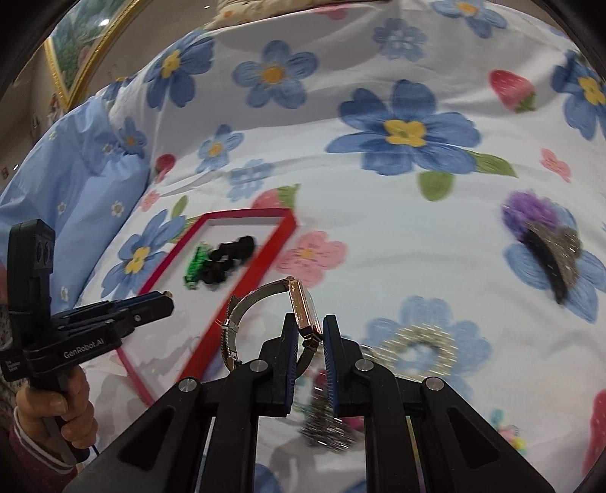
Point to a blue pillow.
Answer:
(76, 182)

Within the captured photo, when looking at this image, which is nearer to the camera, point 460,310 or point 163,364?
point 460,310

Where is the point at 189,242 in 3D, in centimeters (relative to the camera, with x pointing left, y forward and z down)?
(21.2, 38.3, -3.1)

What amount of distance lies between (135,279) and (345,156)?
0.464 m

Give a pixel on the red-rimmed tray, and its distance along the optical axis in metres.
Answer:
(282, 237), 0.284 metres

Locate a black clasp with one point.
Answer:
(547, 260)

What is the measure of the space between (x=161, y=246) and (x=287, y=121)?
1.208ft

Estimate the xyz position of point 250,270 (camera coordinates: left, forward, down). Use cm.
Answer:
(6.1, 24.6, 1.2)

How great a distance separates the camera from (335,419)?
0.139 meters

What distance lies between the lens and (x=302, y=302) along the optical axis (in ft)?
0.380

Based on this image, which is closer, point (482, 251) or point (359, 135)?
point (482, 251)

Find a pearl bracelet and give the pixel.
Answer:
[417, 353]

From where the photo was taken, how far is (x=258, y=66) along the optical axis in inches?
14.14

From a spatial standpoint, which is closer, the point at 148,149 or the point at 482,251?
the point at 482,251

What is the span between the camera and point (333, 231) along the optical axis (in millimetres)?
273

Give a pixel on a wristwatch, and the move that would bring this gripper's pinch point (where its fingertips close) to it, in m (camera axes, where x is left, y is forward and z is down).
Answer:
[301, 309], offset (0.004, -0.016, -0.012)

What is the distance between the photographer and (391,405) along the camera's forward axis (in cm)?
5.4

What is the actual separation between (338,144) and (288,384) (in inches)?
16.17

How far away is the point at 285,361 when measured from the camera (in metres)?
0.080

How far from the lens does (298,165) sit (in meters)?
0.385

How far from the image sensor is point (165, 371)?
0.715ft

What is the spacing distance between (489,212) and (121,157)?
3.285 feet
